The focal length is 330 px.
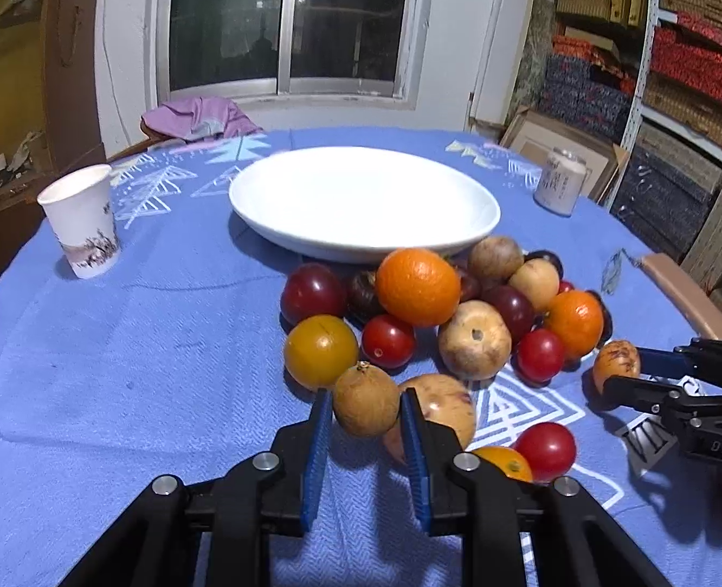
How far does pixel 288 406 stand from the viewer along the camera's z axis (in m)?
0.161

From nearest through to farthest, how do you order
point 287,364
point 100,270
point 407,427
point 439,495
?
1. point 439,495
2. point 407,427
3. point 287,364
4. point 100,270

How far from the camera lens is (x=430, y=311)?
0.167 meters

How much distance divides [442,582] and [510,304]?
16.1 centimetres

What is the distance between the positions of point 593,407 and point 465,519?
0.174 m

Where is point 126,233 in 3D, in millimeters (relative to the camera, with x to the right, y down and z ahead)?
(-245, -68, 283)

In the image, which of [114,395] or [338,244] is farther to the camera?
[338,244]

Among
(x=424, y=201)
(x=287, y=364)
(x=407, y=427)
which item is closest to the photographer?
(x=407, y=427)

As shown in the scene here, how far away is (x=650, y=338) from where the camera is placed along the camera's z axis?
0.743ft

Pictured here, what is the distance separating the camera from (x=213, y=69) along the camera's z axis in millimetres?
1124

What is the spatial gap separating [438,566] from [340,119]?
1506mm

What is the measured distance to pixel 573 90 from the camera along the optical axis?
1.129 m

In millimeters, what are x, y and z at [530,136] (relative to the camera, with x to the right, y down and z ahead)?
(798, -758, 1313)

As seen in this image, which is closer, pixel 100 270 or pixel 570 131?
pixel 100 270

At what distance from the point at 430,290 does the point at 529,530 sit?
121 millimetres

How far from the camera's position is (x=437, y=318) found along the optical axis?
16.9 centimetres

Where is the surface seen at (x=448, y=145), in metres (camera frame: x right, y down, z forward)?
(0.171, -0.296, 0.599)

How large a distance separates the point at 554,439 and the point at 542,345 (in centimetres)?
6.4

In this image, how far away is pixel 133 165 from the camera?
0.443 m

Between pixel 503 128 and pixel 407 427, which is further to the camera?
pixel 503 128

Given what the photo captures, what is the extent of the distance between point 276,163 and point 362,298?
0.236m

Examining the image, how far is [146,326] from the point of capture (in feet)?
0.621

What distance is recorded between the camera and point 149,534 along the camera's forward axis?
43 mm
